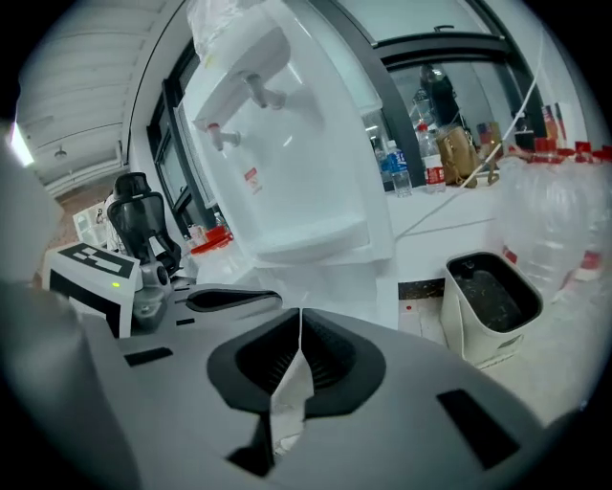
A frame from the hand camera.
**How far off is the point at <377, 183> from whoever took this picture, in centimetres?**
Close to 14.1 cm.

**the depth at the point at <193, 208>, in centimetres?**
Estimated at 165.2 cm.

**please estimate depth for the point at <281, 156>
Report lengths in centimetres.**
About 19.5 cm.

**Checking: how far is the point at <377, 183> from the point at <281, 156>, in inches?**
I get 5.5 in.

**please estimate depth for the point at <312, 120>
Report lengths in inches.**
That's 5.7 in.

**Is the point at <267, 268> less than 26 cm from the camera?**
No.

